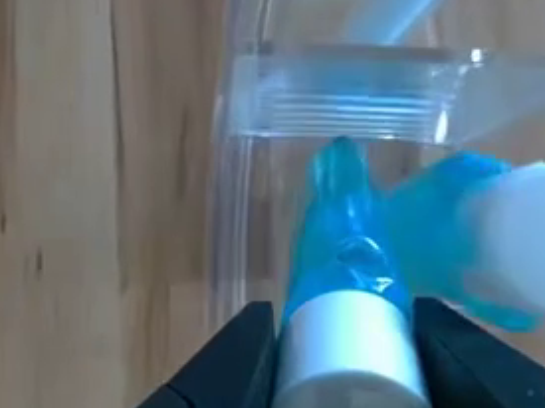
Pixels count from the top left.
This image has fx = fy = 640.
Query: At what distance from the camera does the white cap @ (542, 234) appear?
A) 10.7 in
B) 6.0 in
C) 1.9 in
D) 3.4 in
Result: D)
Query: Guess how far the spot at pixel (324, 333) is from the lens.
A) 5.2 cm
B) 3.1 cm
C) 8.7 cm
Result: C)
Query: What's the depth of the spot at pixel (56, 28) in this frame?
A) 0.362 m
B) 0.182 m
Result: B)
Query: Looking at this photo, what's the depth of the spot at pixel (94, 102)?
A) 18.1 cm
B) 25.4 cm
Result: A)
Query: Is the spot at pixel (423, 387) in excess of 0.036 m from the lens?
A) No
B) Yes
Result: B)
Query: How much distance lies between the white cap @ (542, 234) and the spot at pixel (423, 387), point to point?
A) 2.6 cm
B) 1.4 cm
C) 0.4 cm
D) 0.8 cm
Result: A)
